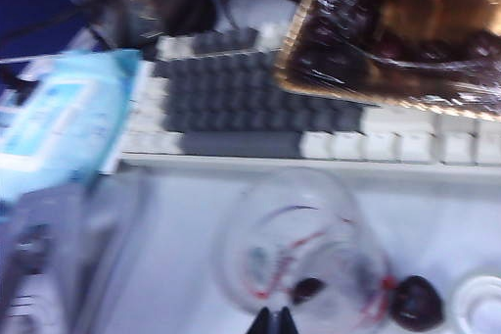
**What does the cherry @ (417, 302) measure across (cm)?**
The cherry @ (417, 302): about 2.8 cm.

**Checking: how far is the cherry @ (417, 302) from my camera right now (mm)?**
248 mm or so.

